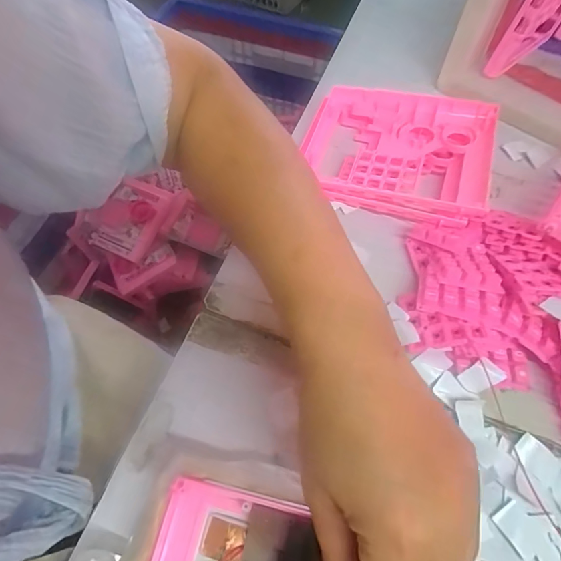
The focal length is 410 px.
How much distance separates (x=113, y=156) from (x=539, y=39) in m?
0.506

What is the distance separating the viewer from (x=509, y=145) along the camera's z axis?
0.425m

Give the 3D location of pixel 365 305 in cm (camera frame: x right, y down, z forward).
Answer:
(4.3, 1.2, 21.0)

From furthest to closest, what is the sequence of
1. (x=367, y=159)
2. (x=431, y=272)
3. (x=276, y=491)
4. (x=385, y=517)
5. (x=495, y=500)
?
(x=367, y=159) > (x=431, y=272) > (x=495, y=500) > (x=276, y=491) > (x=385, y=517)

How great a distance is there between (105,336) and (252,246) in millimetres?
261

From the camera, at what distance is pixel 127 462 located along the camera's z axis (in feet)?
0.982

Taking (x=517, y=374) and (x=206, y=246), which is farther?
(x=206, y=246)

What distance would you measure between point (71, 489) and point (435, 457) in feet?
0.751

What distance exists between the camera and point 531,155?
16.46 inches

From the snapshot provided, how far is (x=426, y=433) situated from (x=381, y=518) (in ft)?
0.130

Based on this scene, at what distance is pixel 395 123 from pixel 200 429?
0.332 metres

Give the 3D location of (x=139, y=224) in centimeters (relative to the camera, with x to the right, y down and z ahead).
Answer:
(-28.7, -11.6, 82.7)

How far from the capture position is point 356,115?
1.384ft

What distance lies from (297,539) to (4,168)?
26.1cm

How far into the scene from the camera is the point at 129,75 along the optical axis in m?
0.217

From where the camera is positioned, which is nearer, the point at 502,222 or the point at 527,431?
the point at 527,431

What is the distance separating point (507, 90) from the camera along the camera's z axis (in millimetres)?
441

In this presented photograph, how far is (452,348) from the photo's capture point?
12.41 inches

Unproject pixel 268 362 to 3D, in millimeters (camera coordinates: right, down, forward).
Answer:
(-10, 64, 331)

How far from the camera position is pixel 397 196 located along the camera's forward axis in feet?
1.166

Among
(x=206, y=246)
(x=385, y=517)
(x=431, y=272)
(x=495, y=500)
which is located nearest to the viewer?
(x=385, y=517)

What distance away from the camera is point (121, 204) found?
0.849 meters

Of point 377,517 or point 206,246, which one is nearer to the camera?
point 377,517
